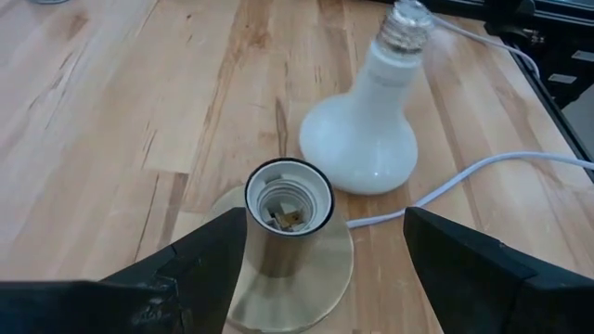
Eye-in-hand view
**Which has more distance from the camera: the spot at [416, 261] or the spot at [262, 310]? Reply in plain English.**
The spot at [262, 310], it's more distant.

**How far does the camera sit from the spot at [325, 52]? A rough figure will do. Reply in plain English.**
Approximately 33 cm.

**How far is the spot at [469, 32] from me, looking through this camera? A rough figure will do. Reply in plain English.**
Close to 41 cm.

**If you stretched a string from the spot at [416, 261] straight to the spot at [112, 242], how long would it be? A rough figure will do. Reply in plain English.**
About 18 cm, straight-line.

**Report the depth value at the spot at [295, 304]. A rough figure will do. Reply in plain English.**
It's about 18 cm away.

